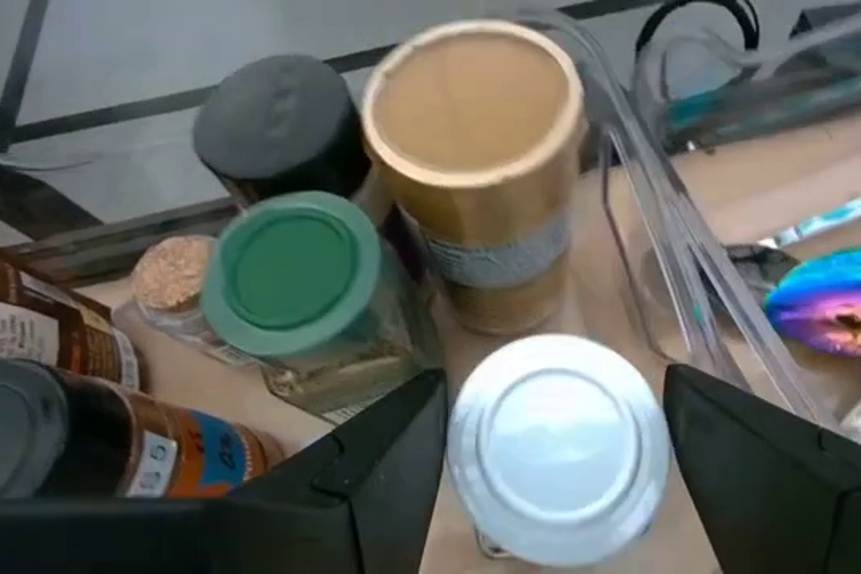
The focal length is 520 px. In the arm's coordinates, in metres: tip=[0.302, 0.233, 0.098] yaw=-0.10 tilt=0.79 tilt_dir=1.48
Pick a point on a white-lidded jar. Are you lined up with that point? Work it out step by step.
White-lidded jar: pixel (557, 434)
Spot straight below the gripper: (552, 382)
Offset right in the picture ≈ -0.001 m
Offset up in the picture ≈ -0.012 m
Picture right, in the arm's axes = (cos(yaw), sin(yaw)) = (cos(-0.10), sin(-0.10)) = (0.995, -0.100)
Picture up, in the arm's axes = (-sin(yaw), cos(yaw)) = (0.100, 0.995)
Move = offset right × picture right + offset up × picture up = -0.001 × (0.995, -0.100) + (-0.012) × (0.100, 0.995) = (-0.002, -0.012) m
Target = tip + move = (0.302, 0.233) + (-0.002, -0.012) = (0.300, 0.221) m
Length of the move = √((-0.002)² + (-0.012)²) = 0.012 m
Lined up (within 0.02 m)? 0.012 < 0.02, so yes
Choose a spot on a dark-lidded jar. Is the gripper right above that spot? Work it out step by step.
Dark-lidded jar: pixel (279, 112)
Spot straight below the gripper: (552, 382)
Offset right in the picture ≈ -0.070 m
Offset up in the picture ≈ 0.072 m
Picture right, in the arm's axes = (cos(yaw), sin(yaw)) = (cos(-0.10), sin(-0.10)) = (0.995, -0.100)
Picture up, in the arm's axes = (-sin(yaw), cos(yaw)) = (0.100, 0.995)
Move = offset right × picture right + offset up × picture up = -0.070 × (0.995, -0.100) + 0.072 × (0.100, 0.995) = (-0.062, 0.079) m
Target = tip + move = (0.302, 0.233) + (-0.062, 0.079) = (0.240, 0.312) m
Length of the move = √((-0.062)² + 0.079²) = 0.100 m
Lined up (within 0.02 m)? 0.100 ≥ 0.02, so no
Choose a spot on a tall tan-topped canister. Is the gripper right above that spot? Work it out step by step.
Tall tan-topped canister: pixel (472, 118)
Spot straight below the gripper: (552, 382)
Offset right in the picture ≈ -0.018 m
Offset up in the picture ≈ 0.067 m
Picture right, in the arm's axes = (cos(yaw), sin(yaw)) = (cos(-0.10), sin(-0.10)) = (0.995, -0.100)
Picture up, in the arm's axes = (-sin(yaw), cos(yaw)) = (0.100, 0.995)
Move = offset right × picture right + offset up × picture up = -0.018 × (0.995, -0.100) + 0.067 × (0.100, 0.995) = (-0.011, 0.068) m
Target = tip + move = (0.302, 0.233) + (-0.011, 0.068) = (0.291, 0.301) m
Length of the move = √((-0.011)² + 0.068²) = 0.069 m
Lined up (within 0.02 m)? 0.069 ≥ 0.02, so no
